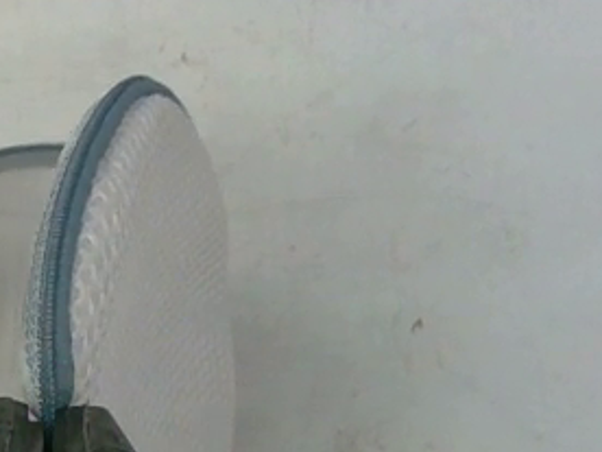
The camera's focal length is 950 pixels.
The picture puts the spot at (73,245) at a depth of 0.154 m.
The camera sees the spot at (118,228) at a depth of 0.162 m.
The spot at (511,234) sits 0.458 m from the camera.
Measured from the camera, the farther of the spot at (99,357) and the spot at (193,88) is the spot at (193,88).
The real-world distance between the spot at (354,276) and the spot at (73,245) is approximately 0.294 m.
